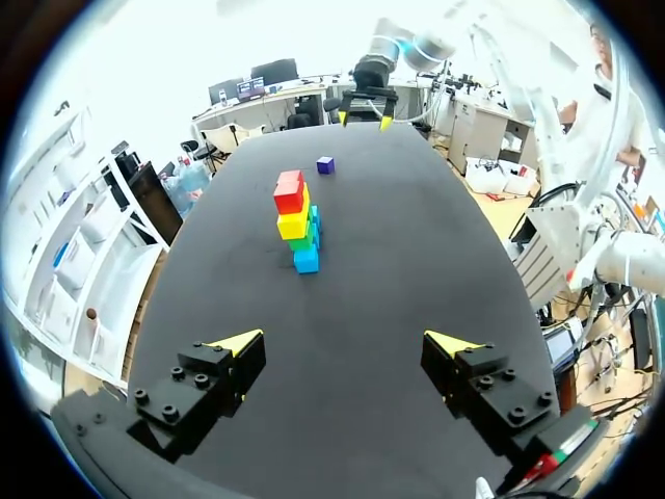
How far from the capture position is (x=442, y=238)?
13.73 inches

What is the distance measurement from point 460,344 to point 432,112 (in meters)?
2.87

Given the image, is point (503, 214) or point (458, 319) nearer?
point (458, 319)

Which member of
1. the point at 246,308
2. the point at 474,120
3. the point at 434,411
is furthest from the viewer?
the point at 474,120

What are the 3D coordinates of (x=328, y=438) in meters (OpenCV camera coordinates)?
(-0.015, 0.200, 0.175)

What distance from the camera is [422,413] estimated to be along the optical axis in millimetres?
185

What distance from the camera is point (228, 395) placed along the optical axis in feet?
0.20

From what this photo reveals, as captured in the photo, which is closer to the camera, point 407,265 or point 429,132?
point 407,265

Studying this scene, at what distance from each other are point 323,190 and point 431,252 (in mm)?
258

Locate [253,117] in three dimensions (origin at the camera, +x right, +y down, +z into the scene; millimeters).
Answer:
(-1268, -1927, 2466)

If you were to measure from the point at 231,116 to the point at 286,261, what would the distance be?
3225 millimetres

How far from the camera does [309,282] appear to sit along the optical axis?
1.020 ft

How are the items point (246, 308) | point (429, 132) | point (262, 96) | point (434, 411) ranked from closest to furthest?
point (434, 411)
point (246, 308)
point (262, 96)
point (429, 132)

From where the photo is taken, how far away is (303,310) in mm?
283

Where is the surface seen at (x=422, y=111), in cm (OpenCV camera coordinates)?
(100.6, -180.3, 220.6)

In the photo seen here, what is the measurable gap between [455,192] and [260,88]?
2.68 metres

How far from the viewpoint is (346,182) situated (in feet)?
1.55

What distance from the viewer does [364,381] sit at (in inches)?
8.62

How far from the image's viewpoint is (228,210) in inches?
17.39

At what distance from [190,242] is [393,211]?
16.71 inches

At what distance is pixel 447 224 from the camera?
1.215 ft

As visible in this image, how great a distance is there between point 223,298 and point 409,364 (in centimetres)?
27.9

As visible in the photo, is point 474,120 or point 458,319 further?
point 474,120
